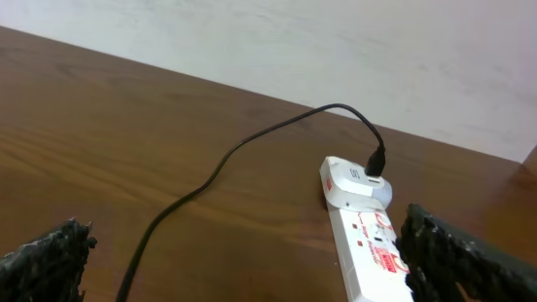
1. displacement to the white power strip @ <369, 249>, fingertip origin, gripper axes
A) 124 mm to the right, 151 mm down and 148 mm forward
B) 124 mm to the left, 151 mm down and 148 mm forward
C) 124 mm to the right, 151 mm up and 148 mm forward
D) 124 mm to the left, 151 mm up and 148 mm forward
A) 124 mm to the right, 151 mm down and 148 mm forward
